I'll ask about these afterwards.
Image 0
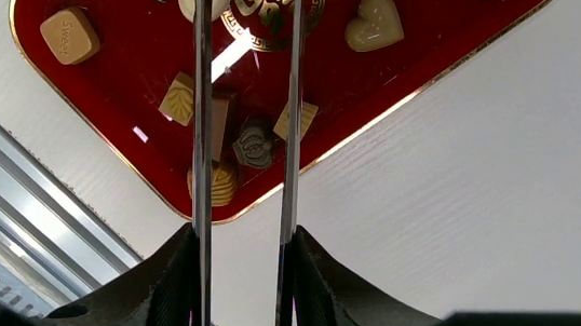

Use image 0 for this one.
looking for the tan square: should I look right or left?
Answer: left
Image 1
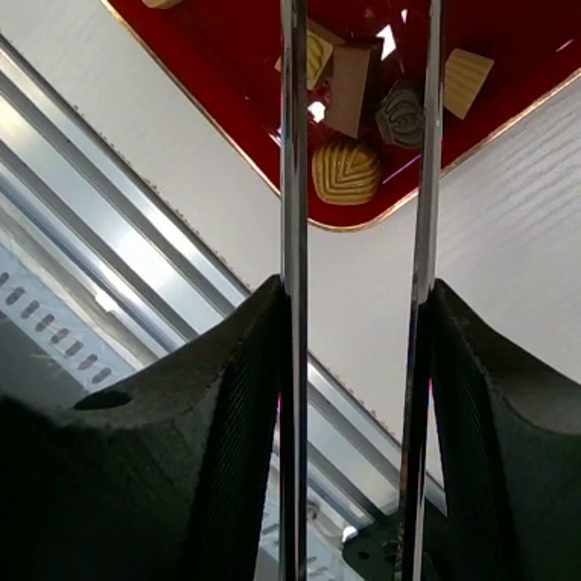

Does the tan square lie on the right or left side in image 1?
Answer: right
